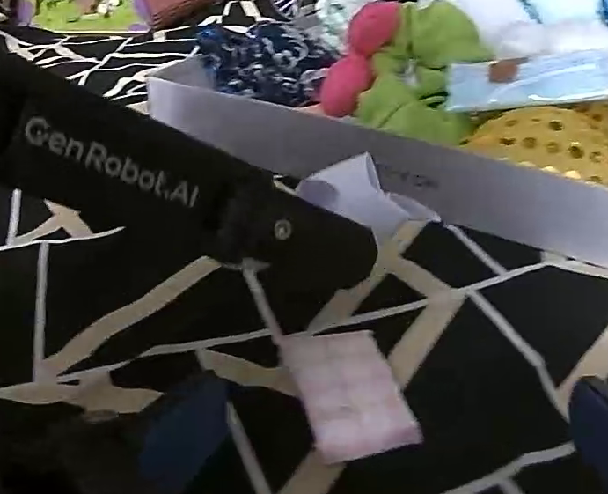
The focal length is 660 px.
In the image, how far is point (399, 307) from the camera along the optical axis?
0.221 meters

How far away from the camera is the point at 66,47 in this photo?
54.8cm

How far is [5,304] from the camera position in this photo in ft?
0.767

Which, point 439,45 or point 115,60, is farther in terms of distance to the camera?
point 115,60

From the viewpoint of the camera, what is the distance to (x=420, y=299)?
0.734 feet

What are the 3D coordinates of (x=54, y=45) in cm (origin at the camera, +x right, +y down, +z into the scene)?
(-23.3, -18.0, 55.2)

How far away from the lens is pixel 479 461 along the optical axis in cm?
16.2

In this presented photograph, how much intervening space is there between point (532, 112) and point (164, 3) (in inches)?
16.47

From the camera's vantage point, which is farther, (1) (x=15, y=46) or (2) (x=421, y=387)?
(1) (x=15, y=46)

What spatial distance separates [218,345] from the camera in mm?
210

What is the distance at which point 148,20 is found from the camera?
559 mm

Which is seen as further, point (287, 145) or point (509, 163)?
point (287, 145)

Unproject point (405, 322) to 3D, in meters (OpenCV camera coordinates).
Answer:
(0.033, 0.025, 0.215)

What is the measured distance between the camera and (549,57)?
27.6 centimetres

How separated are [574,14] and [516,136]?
0.213 m

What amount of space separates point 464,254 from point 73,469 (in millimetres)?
186

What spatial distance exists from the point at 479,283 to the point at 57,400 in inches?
5.84

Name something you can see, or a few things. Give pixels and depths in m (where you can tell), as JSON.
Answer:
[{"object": "pink quilted cloth", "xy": [355, 393], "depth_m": 0.185}, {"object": "pale cloth", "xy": [355, 191]}, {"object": "tray", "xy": [587, 217], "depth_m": 0.222}]
